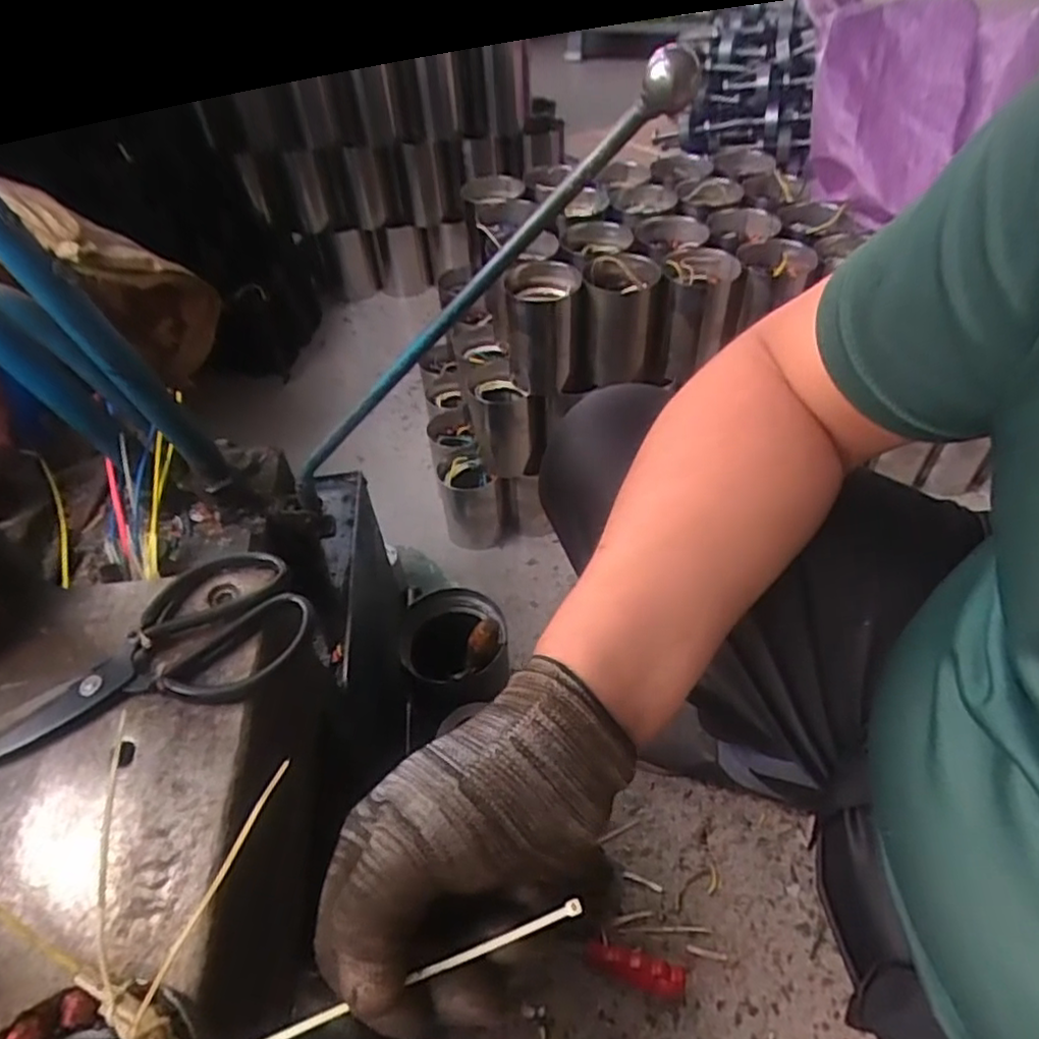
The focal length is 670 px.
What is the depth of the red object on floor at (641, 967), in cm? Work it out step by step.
Edges: (585, 950), (685, 988)
Real size ≈ 10.2 cm
Size in the image = √((685 - 585)² + (988 - 950)²) = 107 px
Distance = focal length × real size / size in the image = 670 × 10.2 / 107 = 63.9 cm
